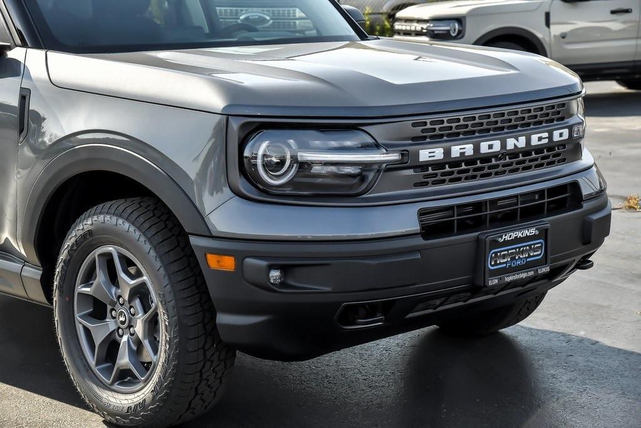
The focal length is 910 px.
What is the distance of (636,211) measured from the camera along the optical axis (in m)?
6.06

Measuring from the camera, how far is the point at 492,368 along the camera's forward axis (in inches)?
146

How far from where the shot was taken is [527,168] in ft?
10.1

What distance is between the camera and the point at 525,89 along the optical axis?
3.08 metres

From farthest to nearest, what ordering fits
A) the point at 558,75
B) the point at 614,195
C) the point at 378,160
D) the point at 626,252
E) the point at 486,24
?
the point at 486,24, the point at 614,195, the point at 626,252, the point at 558,75, the point at 378,160

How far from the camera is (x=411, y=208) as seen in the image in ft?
8.99

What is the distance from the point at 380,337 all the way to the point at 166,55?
4.18ft

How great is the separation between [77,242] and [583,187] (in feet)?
5.76

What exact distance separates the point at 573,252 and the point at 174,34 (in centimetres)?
180

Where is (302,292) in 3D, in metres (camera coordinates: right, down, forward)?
(-0.05, 0.23, 2.67)

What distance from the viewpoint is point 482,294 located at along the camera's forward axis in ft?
9.74

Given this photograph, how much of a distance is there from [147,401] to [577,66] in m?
9.02

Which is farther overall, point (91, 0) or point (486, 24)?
point (486, 24)

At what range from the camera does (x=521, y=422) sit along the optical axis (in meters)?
3.21

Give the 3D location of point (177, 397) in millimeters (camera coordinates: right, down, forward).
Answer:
(-460, 590, 2922)

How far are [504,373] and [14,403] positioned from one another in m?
1.91

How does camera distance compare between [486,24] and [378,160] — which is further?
[486,24]

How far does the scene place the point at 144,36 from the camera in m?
3.60

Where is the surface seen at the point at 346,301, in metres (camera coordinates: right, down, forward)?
(0.08, 0.26, 2.68)

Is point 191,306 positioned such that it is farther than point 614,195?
No

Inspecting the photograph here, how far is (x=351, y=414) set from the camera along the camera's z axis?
10.8 ft

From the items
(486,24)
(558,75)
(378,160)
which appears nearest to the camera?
(378,160)

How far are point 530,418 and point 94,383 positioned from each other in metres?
1.55
